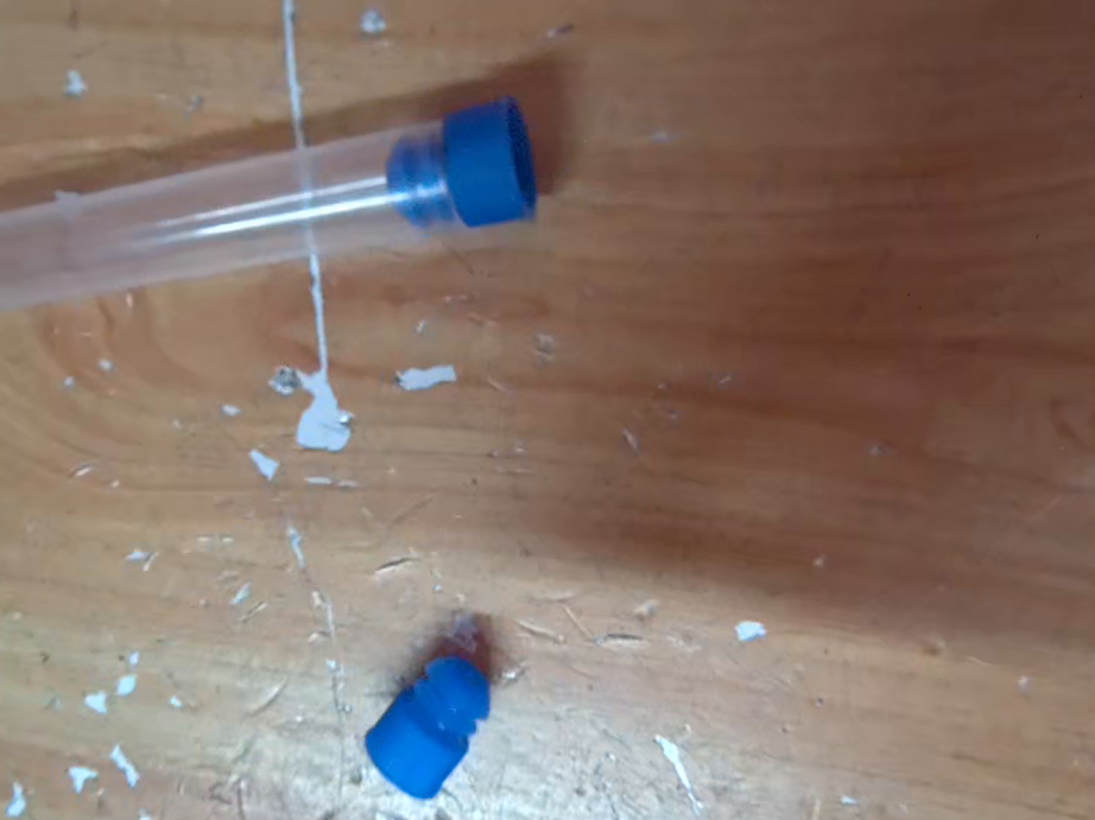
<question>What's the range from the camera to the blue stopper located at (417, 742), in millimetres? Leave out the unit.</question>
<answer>136</answer>
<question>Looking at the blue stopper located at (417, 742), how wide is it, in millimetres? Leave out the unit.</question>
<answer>15</answer>
